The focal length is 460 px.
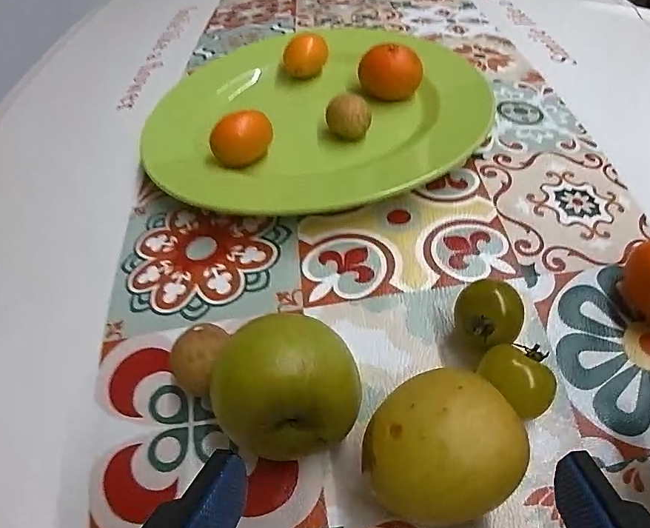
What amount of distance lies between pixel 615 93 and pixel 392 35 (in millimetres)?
184

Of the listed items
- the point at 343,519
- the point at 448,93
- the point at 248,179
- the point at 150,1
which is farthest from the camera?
the point at 150,1

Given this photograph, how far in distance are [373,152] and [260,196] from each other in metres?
0.072

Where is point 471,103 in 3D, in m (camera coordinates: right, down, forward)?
(0.084, -0.099, 0.253)

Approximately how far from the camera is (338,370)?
13.2 centimetres

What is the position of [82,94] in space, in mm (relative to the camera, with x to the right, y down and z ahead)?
(-248, -177, 392)

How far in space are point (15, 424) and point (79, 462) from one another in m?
0.050

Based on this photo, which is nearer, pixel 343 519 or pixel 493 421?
pixel 493 421

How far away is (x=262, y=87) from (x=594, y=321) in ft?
0.861

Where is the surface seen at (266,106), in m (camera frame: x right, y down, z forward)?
(-0.041, -0.107, 0.295)

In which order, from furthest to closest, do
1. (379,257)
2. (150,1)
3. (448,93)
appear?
(150,1) > (448,93) > (379,257)

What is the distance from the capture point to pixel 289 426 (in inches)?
5.10

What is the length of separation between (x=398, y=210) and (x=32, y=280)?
8.45 inches

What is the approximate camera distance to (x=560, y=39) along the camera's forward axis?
367mm

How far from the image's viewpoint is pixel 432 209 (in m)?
0.223

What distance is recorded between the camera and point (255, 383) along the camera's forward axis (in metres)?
0.127

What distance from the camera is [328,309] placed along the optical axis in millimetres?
192

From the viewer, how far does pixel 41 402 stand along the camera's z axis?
181 mm

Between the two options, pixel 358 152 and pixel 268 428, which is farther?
pixel 358 152

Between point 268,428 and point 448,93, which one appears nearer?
point 268,428

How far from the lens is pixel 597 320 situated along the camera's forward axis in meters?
0.171

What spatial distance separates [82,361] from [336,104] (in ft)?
0.610

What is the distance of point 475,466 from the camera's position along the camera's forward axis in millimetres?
105
